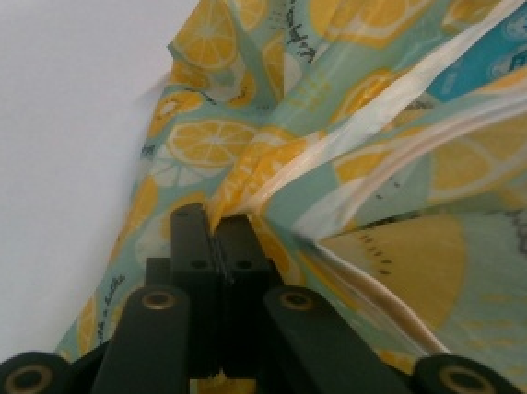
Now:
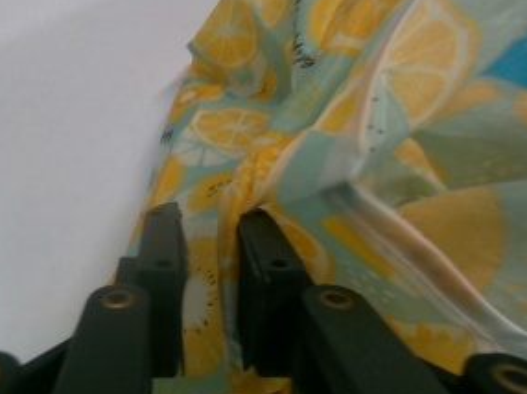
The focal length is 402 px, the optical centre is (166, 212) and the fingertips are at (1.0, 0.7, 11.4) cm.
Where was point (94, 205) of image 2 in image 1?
[75, 219]
